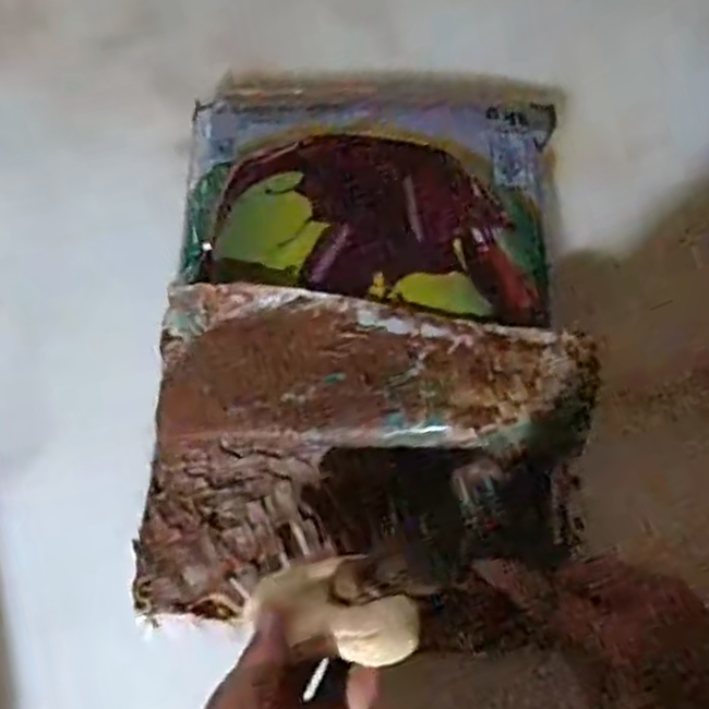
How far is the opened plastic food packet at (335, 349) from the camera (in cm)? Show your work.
Edges: (235, 78), (235, 616)
Actual size: about 34.8 cm
Size in the image = 616 - 78 = 538 px
Focal length: about 820 px
Depth = focal length * actual size / size in the image = 820 * 34.8 / 538 = 53.0 cm
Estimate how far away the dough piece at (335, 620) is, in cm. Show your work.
Edges: (246, 601), (419, 642)
Actual size: about 8.8 cm
Size in the image = sqrt((419 - 246)^2 + (642 - 601)^2) = 178 px
Depth = focal length * actual size / size in the image = 820 * 8.8 / 178 = 40.5 cm
